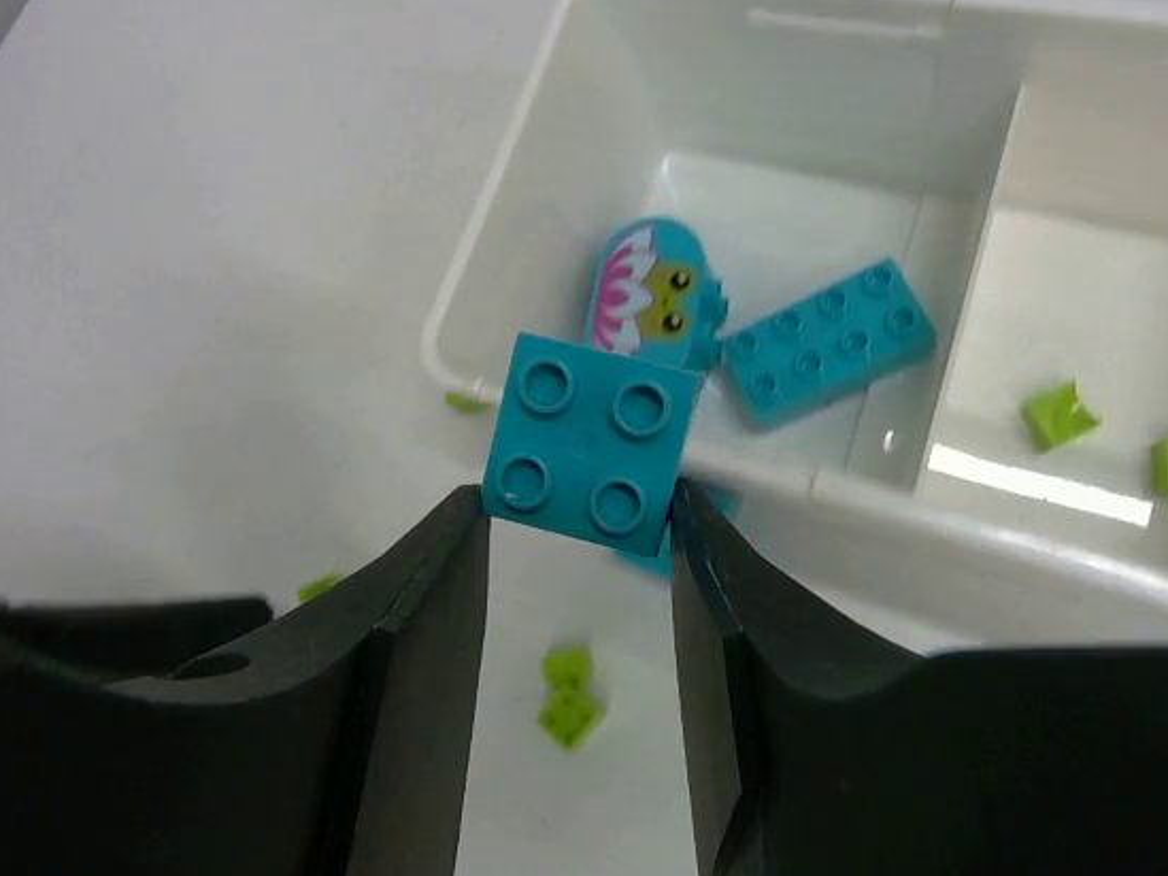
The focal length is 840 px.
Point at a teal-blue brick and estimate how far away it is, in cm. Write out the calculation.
Position in the image: (586, 456)
Edges: (564, 534), (610, 353)
Apparent size = sqrt((610 - 564)**2 + (534 - 353)**2) = 187 px
Physical size ~ 3.1 cm
Depth = focal length * physical size / apparent size = 840 * 3.1 / 187 = 13.9 cm
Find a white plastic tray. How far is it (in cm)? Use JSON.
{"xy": [1066, 169], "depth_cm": 26.6}
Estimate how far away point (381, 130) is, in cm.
38.2
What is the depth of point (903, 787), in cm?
4.0
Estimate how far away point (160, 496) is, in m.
0.359
